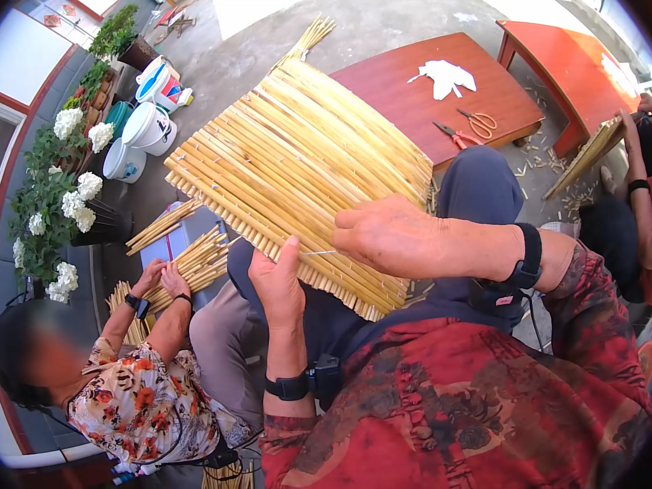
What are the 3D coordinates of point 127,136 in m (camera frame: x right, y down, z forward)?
(-1.057, -0.580, 0.936)

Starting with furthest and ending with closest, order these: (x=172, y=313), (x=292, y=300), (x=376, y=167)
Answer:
(x=172, y=313) → (x=376, y=167) → (x=292, y=300)

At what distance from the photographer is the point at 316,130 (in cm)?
39.2

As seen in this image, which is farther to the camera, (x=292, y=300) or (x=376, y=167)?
(x=376, y=167)

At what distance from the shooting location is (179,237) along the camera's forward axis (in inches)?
31.03

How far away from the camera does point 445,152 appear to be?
0.552 meters

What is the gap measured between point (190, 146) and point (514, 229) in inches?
14.56

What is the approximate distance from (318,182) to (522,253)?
0.932 feet

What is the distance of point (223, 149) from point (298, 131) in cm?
13.3

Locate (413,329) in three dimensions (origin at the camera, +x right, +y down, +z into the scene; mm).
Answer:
(128, 123, 335)

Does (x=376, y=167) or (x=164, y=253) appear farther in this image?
(x=164, y=253)

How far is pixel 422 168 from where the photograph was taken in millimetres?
525

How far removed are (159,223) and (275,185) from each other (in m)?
0.726

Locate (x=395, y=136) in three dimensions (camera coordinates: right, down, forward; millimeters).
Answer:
(152, -234, 498)

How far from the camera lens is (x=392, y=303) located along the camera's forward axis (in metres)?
0.403

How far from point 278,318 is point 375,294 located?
0.167 m

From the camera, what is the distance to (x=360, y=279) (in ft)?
1.215

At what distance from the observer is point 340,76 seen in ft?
2.213

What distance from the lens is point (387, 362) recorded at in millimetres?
287

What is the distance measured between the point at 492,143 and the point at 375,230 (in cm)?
58.3

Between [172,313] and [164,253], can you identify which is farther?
[164,253]

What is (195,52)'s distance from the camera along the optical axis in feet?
4.134

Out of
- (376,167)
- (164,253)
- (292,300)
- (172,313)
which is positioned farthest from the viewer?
(164,253)
